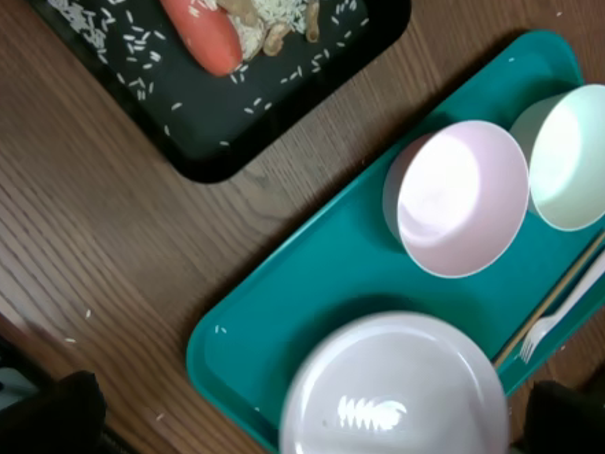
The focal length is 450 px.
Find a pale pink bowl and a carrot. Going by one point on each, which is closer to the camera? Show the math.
Pale pink bowl: pixel (456, 184), depth ≈ 36.8 cm
Carrot: pixel (209, 36), depth ≈ 25.9 cm
Comparison: 25.9 < 36.8
Closer to the camera: carrot
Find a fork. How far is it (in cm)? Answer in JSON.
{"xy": [548, 321], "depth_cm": 46.7}
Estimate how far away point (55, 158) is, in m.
0.273
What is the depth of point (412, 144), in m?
0.330
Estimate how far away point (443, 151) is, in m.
0.351
